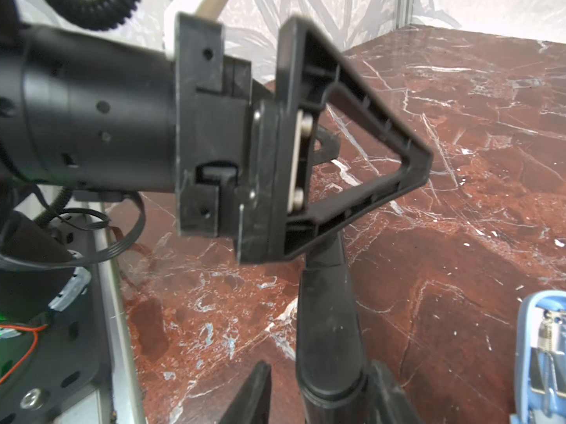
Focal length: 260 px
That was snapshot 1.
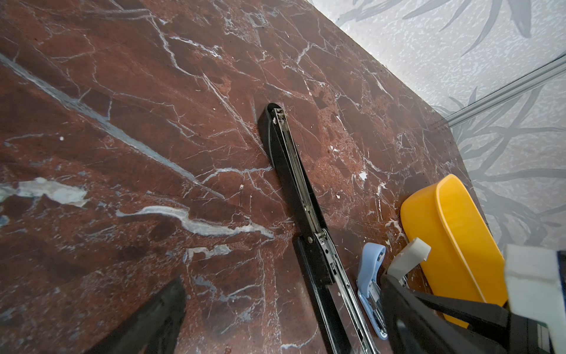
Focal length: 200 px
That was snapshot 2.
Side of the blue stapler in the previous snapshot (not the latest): right.
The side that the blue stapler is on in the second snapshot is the right.
